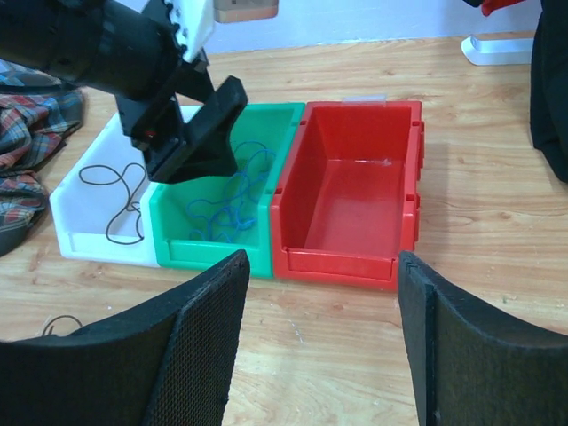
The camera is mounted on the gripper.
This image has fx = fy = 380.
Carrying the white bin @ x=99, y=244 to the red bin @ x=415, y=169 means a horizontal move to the right in the frame.
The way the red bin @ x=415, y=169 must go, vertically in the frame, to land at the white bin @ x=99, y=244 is down.
